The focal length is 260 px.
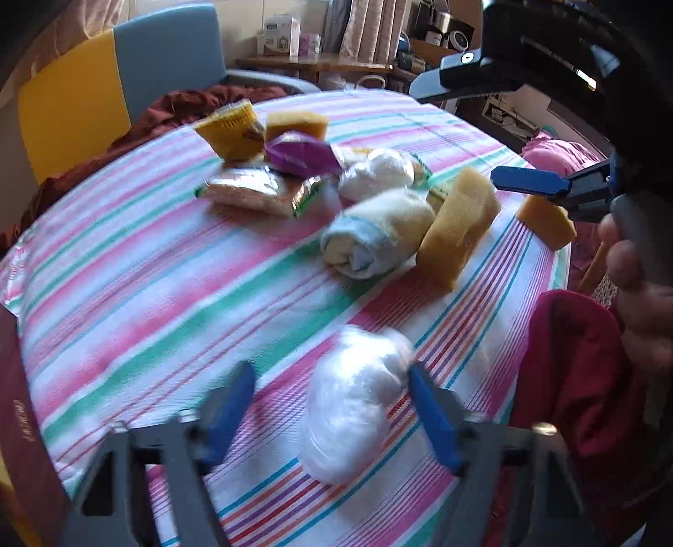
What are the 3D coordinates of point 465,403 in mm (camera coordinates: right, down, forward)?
(80, 66, 128)

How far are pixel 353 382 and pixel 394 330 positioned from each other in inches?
2.50

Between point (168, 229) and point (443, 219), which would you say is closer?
point (443, 219)

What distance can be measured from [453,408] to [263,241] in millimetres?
159

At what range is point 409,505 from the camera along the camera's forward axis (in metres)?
0.094

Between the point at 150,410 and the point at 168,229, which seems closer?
the point at 150,410

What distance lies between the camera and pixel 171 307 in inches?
5.62

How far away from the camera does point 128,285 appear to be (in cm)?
14.6

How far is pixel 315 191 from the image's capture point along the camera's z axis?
0.191 m

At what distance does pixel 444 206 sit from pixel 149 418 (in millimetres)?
196

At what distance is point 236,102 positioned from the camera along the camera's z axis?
1.534ft

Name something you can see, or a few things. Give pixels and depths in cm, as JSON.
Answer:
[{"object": "striped tablecloth", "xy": [126, 295], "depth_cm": 14.2}, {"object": "rolled cream towel", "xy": [374, 232], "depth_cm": 12.8}, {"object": "tan sponge", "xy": [458, 223], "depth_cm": 11.4}]

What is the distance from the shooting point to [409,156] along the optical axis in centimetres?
24.9

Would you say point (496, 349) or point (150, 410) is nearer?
point (150, 410)

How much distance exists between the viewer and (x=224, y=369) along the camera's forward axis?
0.417 ft

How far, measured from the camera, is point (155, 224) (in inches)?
7.13

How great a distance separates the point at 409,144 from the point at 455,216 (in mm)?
271

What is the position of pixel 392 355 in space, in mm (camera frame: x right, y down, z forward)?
(26, 27, 104)
